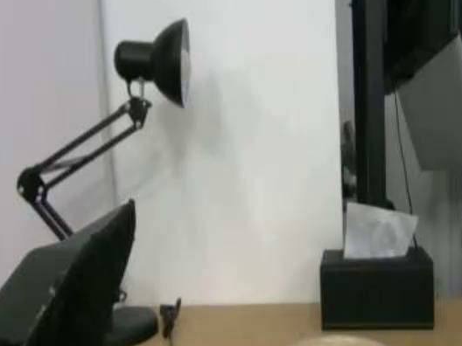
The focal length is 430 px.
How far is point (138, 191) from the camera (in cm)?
100.6
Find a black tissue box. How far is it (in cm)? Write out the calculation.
Position in the image: (386, 294)
Edge pixels: (320, 288), (433, 287)
Size in the image = sqrt((433 - 320)**2 + (288 - 287)**2) = 113 px
Physical size ~ 19.8 cm
Distance from the camera = focal length * physical size / size in the image = 430 * 19.8 / 113 = 75.3 cm
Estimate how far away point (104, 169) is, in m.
0.982
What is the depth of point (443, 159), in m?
2.055
